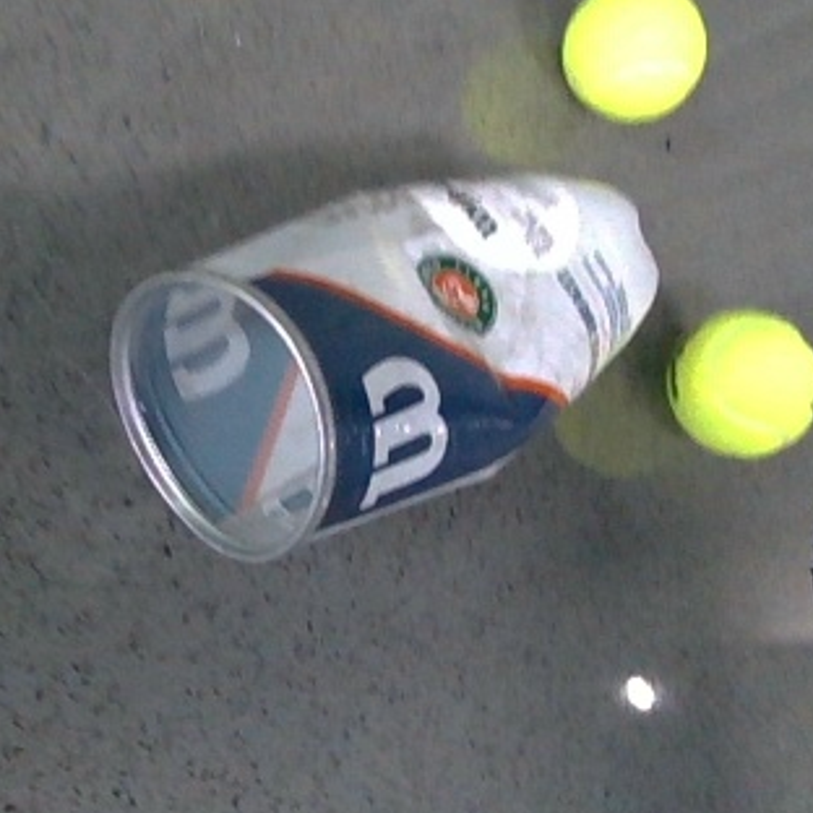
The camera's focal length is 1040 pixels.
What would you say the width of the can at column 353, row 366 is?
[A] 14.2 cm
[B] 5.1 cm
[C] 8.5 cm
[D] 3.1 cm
C
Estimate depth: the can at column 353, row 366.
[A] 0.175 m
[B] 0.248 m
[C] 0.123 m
B
